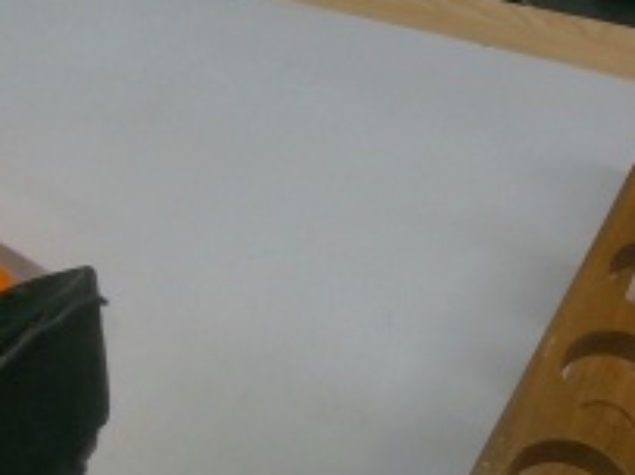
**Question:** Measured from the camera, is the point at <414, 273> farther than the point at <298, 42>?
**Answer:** No

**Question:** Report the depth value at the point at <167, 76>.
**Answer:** 410mm

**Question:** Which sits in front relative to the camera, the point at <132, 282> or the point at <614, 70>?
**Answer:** The point at <132, 282>

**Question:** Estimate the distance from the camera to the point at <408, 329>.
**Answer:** 252mm

